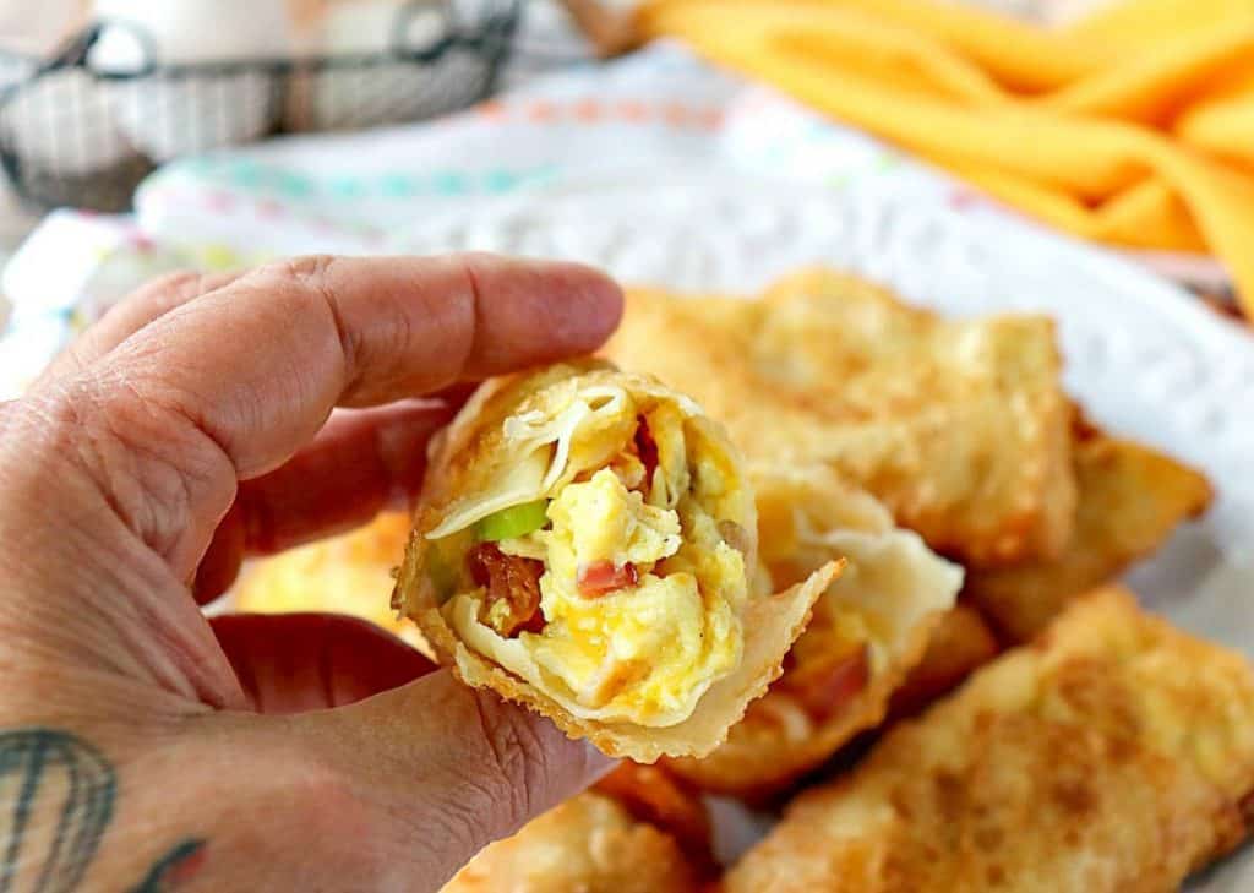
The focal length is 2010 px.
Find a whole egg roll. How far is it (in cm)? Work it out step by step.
Position in the image: (599, 560)
Opposite edges: (461, 413), (742, 714)
Size in pixels = sqrt((742 - 461)^2 + (714 - 413)^2) = 412 px
Actual size: about 5.2 cm
Distance from the camera = focal length * actual size / size in pixels = 2010 * 5.2 / 412 = 25.4 cm
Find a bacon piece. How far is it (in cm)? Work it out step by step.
Position in the image: (508, 588)
Opposite edges: (483, 543), (533, 631)
Size in pixels = sqrt((533 - 483)^2 + (631 - 543)^2) = 101 px
Actual size: about 1.3 cm
Distance from the camera = focal length * actual size / size in pixels = 2010 * 1.3 / 101 = 25.9 cm
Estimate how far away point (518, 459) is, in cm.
25.8
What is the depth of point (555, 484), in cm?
25.4
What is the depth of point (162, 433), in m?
0.226
